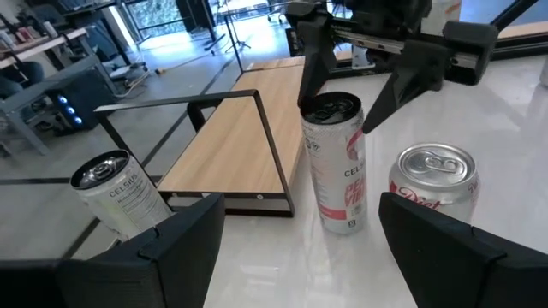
**Question:** Say the depth of the shelf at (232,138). A rough figure will do.
**Answer:** The camera is 469 mm from the shelf.

**Question:** Determine whether the tall white canned beverage is narrower than 21 mm. Yes or no?
**Answer:** no

**Question:** Please identify which of the tall white canned beverage and the short silver can is nearest the camera.
**Answer:** Closer: the short silver can

